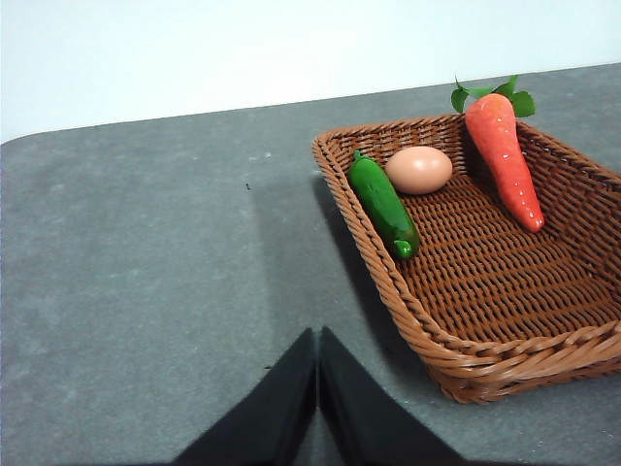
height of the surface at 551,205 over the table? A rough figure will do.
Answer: about 3 centimeters
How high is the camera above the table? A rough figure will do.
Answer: about 21 centimeters
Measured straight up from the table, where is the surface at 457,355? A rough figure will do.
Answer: about 7 centimeters
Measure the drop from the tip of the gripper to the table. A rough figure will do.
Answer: about 12 centimeters
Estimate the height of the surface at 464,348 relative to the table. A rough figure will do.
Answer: about 7 centimeters
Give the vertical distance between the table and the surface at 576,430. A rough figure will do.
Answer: about 0 centimeters
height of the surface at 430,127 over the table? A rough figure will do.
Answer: about 6 centimeters
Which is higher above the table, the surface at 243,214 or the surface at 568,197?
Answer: the surface at 568,197
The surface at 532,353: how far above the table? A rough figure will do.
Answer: about 6 centimeters
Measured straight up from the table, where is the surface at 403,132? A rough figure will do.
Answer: about 6 centimeters
